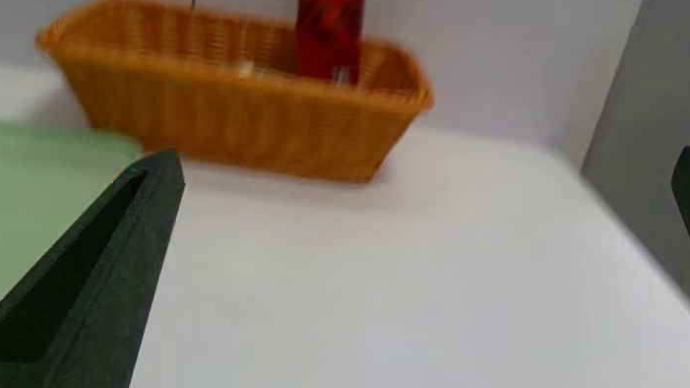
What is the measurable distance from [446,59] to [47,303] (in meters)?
0.601

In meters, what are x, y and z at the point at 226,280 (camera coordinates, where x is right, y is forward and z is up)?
(-0.069, 0.379, -0.051)

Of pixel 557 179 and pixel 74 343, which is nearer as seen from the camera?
pixel 74 343

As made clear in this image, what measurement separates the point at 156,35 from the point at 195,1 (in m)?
0.050

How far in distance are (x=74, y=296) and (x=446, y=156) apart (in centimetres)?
55.5

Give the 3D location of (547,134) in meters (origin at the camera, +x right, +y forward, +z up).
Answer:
(0.223, 0.691, 0.066)

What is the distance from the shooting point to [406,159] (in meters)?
0.593

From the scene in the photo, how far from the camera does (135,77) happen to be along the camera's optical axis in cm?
45.2

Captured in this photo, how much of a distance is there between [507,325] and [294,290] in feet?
0.428

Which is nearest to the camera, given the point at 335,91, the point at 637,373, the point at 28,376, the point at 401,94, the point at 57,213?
the point at 28,376

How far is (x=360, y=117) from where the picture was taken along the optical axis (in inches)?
18.41

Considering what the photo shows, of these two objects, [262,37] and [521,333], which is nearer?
[521,333]

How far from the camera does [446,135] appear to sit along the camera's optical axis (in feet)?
2.215

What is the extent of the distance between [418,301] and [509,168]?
270 millimetres

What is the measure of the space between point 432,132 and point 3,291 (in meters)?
0.447

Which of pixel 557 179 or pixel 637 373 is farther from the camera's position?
pixel 557 179

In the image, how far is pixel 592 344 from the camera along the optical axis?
1.256ft

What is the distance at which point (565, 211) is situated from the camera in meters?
0.552

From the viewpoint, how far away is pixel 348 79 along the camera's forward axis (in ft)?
1.785

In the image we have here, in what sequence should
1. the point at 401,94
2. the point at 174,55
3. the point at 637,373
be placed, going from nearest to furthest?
the point at 637,373, the point at 401,94, the point at 174,55

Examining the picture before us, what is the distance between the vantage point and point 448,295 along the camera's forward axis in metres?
0.403

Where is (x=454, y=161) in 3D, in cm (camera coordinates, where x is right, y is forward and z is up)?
(10.5, 61.0, 3.1)

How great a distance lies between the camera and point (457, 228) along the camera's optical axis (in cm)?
48.8
